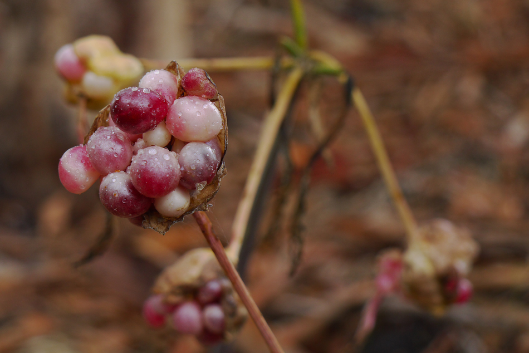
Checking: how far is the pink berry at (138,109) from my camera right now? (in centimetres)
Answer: Roughly 7.4cm.
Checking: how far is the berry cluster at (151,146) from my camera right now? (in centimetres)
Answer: Roughly 7.9cm.
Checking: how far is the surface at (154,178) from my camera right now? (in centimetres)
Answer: Roughly 7.4cm.
